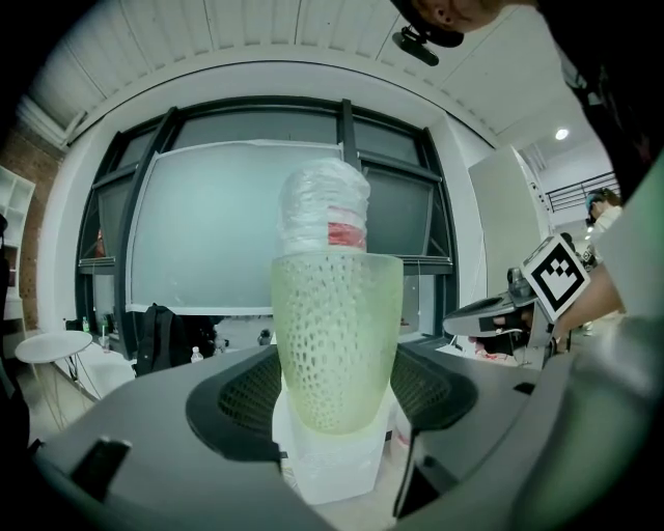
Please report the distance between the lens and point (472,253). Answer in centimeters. 98
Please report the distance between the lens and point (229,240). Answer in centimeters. 85
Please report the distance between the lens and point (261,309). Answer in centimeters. 86
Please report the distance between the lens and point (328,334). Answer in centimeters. 6
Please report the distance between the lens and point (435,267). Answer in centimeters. 108
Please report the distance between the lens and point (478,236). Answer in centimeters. 92
